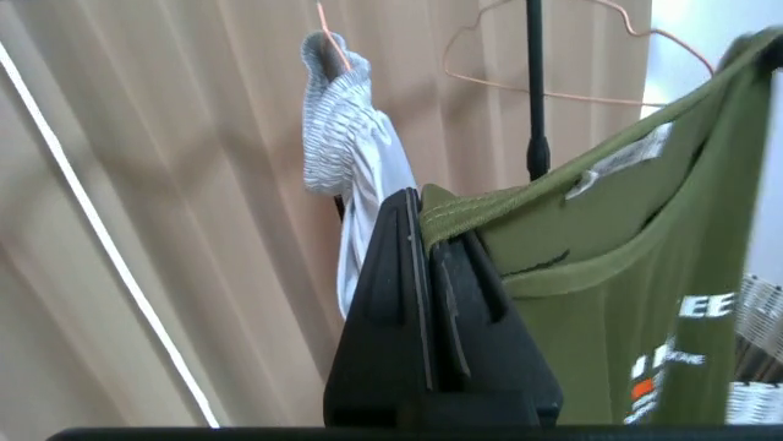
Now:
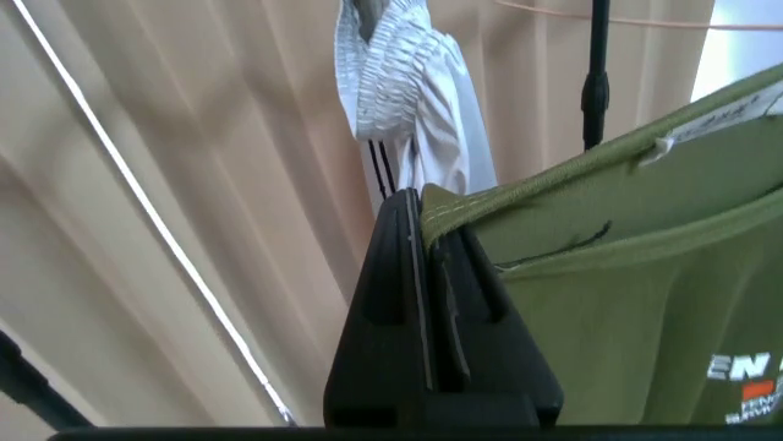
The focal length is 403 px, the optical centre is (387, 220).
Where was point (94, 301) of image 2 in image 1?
[48, 357]
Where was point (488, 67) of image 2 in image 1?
[447, 132]
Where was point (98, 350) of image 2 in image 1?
[45, 412]
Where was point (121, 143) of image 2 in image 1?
[95, 196]
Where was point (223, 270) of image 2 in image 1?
[188, 322]
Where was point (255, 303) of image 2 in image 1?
[219, 357]
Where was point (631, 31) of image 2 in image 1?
[576, 106]
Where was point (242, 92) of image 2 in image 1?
[217, 151]
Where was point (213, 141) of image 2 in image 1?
[186, 195]
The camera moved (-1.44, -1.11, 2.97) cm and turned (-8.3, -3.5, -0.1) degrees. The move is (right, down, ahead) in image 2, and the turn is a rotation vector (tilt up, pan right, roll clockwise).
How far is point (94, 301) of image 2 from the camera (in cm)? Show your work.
Same point in image 1: (48, 357)
Lens distortion: small
With the camera's turn undone = (48, 357) rotated by (8.3, 3.5, 0.1) degrees = (99, 289)
Parallax in y = 289 − 301 = -12 px
Pixels from centre = 289 − 220 = 69 px
Depth = (focal length × move down − pixels from centre × move ahead) / parallax = (403 × (-1.11) − 69 × 2.97) / (-12) = (-447.33 − 204.93) / (-12) = -652.26 / (-12) = 54.4 cm
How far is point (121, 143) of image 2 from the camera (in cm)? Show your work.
Same point in image 1: (95, 196)
Lens distortion: small
With the camera's turn undone = (95, 196) rotated by (8.3, 3.5, 0.1) degrees = (126, 138)
Parallax in x = 126 − 121 = 5 px, too small to triangulate
Estimated depth ≈ 47.3 cm
